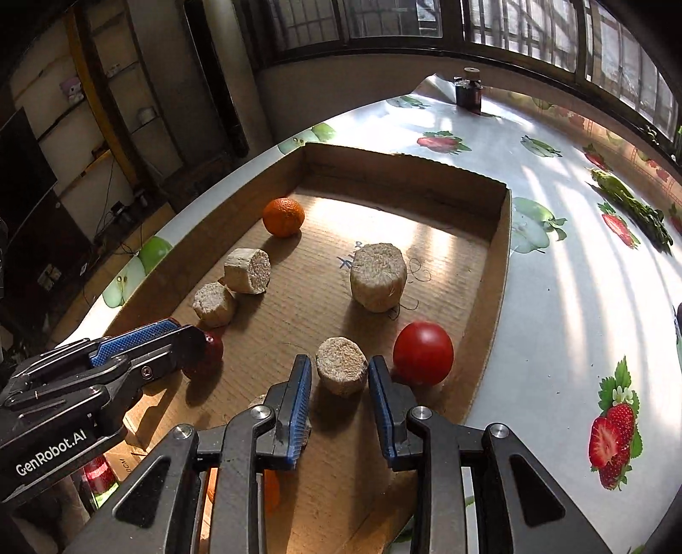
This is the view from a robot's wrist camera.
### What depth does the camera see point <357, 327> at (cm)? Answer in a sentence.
The camera is 14.6 cm from point <357, 327>.

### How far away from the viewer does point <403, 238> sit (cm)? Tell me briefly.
Looks like 18.2 cm.

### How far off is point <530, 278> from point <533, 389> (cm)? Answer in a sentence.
They're about 8.1 cm apart.

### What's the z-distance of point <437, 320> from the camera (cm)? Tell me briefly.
Close to 14.3 cm.

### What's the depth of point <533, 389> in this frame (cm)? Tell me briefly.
Around 10.9 cm.

